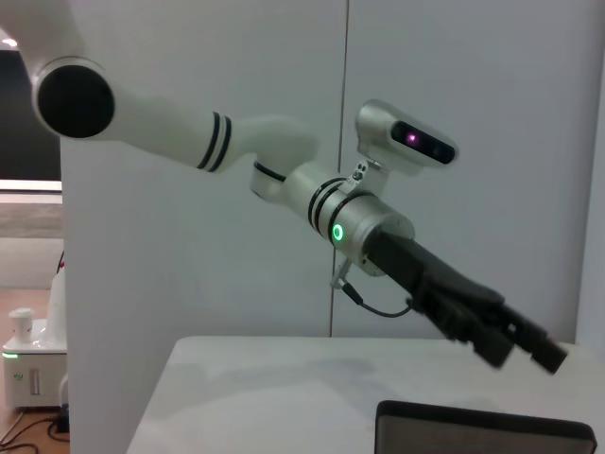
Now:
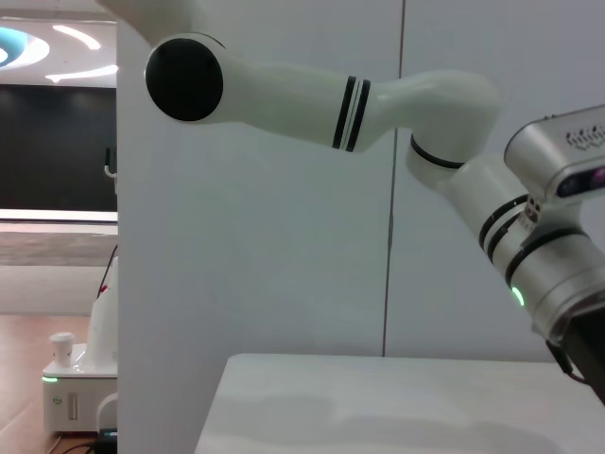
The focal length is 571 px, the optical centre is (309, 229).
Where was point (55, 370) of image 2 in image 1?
[15, 346]
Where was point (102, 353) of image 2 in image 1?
[62, 329]
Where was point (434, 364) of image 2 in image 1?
[378, 346]
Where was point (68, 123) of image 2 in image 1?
[27, 90]
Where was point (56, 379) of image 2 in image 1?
[16, 355]
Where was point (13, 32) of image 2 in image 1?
out of view
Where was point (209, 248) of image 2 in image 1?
[157, 234]
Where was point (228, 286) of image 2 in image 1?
[176, 271]
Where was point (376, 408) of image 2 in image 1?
[317, 392]
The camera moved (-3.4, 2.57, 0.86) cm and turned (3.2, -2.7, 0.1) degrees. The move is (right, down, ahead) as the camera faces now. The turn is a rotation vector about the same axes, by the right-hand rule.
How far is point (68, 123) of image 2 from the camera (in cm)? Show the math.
Match in image 1: (27, 90)
Lens distortion: small
Corrected for the turn = (27, 90) rotated by (-3.2, 2.7, -0.1) degrees = (63, 126)
Parallax in x = 63 - 68 = -5 px, too small to triangulate
Depth ~ 377.6 cm
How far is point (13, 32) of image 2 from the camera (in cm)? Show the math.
Match in image 1: out of view, so can't triangulate
Depth ~ 381.4 cm
